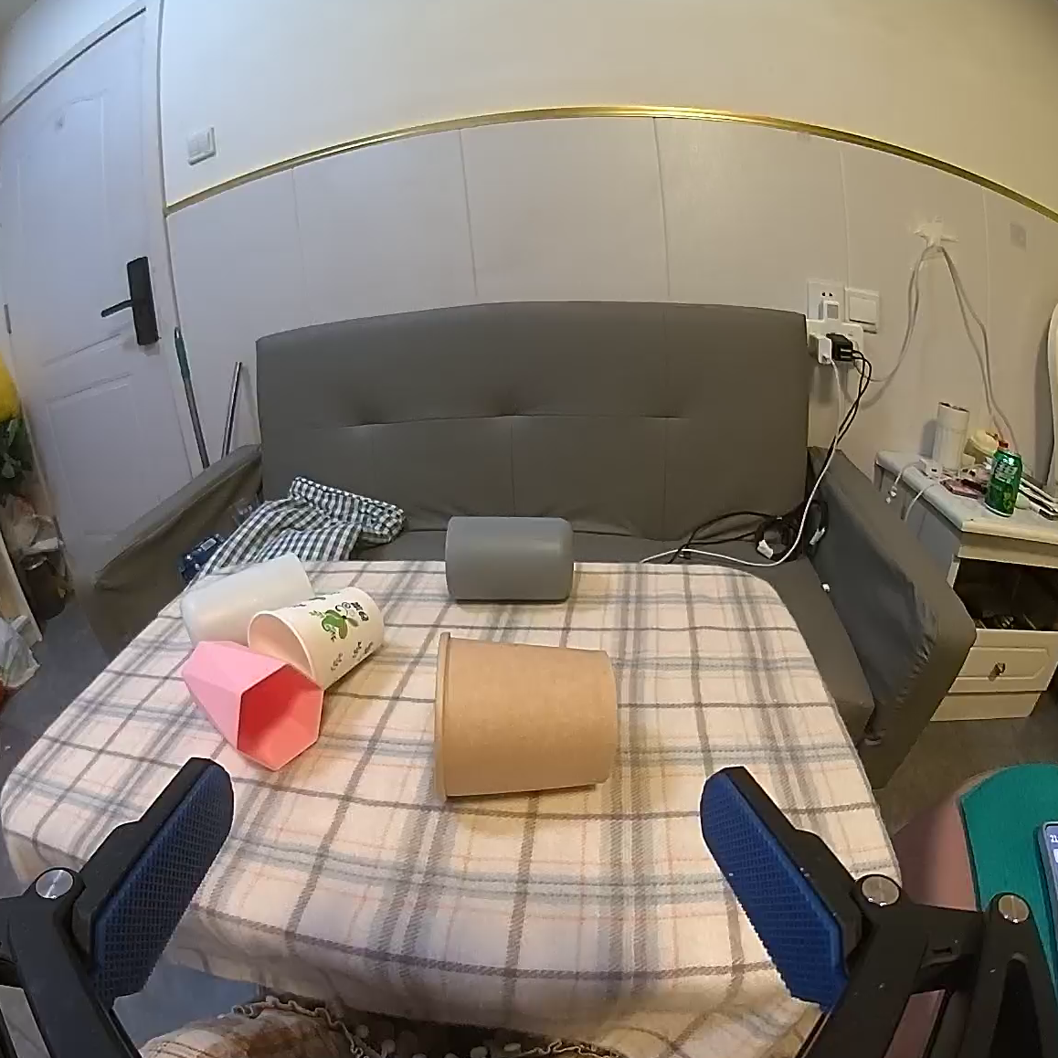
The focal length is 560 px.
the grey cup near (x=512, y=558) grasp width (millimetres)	72
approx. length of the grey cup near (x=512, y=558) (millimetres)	105
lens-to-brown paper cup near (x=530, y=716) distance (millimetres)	265
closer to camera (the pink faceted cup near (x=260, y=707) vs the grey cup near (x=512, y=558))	pink faceted cup
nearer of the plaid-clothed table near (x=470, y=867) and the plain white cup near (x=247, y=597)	plaid-clothed table
